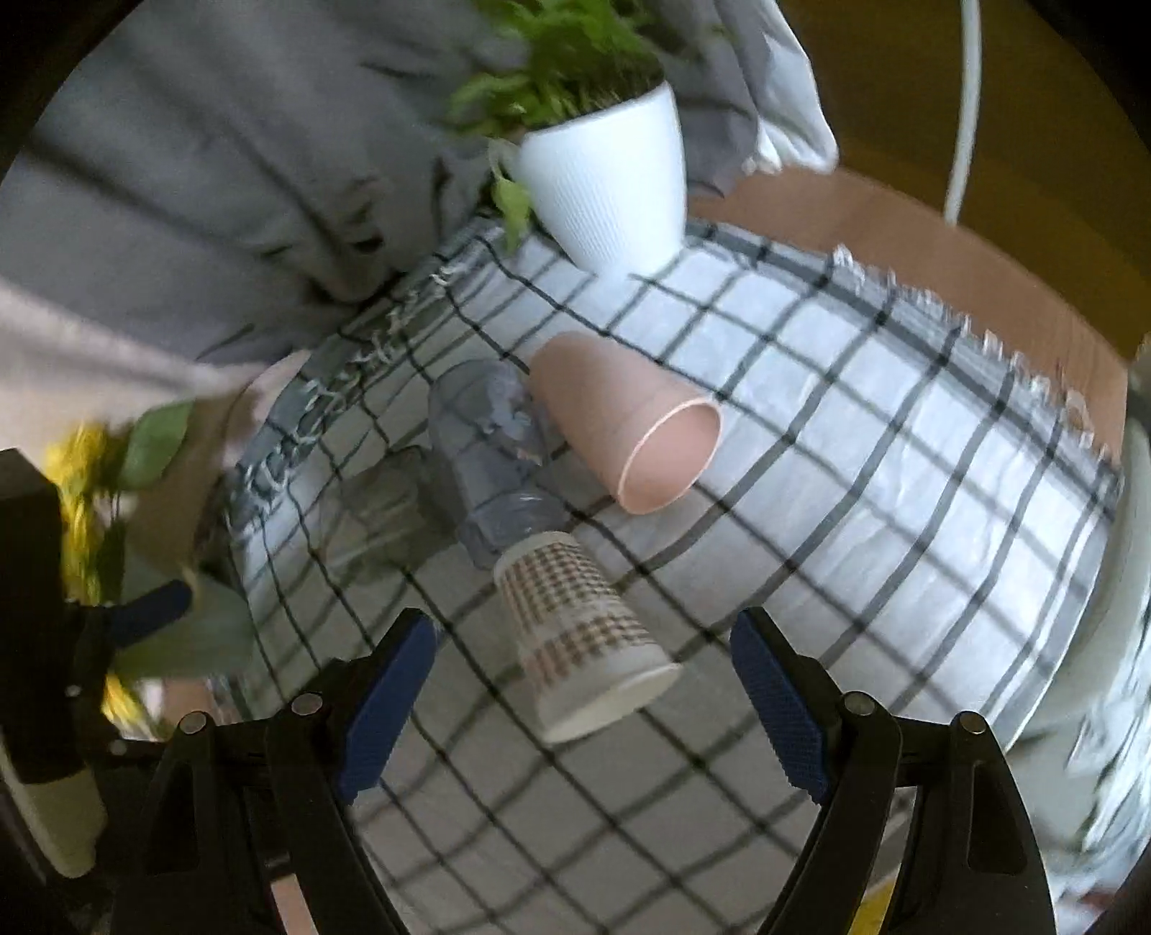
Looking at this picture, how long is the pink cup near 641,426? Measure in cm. ~12 centimetres
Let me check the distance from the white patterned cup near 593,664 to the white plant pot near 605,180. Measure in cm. ~29 centimetres
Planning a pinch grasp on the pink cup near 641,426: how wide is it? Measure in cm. ~6 centimetres
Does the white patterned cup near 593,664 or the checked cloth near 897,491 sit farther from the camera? the checked cloth
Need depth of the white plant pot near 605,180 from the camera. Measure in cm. ~24 centimetres
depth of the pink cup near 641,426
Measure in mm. ~203 millimetres
